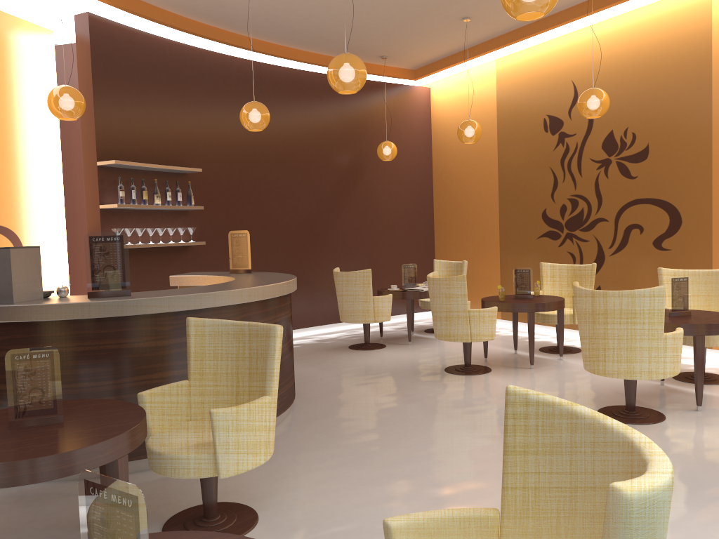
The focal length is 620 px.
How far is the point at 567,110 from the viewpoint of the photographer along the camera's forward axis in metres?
7.94

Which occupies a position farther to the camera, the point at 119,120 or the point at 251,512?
the point at 119,120

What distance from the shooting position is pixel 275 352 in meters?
3.03

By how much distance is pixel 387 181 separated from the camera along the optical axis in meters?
9.87

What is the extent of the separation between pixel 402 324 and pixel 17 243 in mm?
5457

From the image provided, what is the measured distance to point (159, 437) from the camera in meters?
3.12

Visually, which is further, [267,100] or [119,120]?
[267,100]

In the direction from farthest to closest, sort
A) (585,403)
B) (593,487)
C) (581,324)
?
(585,403)
(581,324)
(593,487)

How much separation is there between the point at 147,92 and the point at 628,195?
5.66 metres

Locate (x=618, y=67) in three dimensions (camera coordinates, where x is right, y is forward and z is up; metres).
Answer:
(3.04, 7.29, 2.37)

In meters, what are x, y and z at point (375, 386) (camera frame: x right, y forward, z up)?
(0.15, 5.88, -1.10)

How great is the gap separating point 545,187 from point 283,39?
3.97 m

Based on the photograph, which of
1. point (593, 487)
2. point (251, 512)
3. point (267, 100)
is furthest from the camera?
point (267, 100)

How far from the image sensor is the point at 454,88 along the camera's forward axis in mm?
9754

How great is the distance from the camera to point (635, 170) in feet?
23.6

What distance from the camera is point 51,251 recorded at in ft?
22.4

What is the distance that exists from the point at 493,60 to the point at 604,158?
246 cm

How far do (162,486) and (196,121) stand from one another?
511 cm

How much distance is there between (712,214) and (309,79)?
216 inches

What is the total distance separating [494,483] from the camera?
11.7 feet

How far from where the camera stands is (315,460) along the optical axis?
4.01 m

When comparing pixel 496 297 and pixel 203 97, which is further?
pixel 203 97

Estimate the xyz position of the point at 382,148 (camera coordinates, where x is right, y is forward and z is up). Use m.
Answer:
(0.33, 9.03, 1.76)
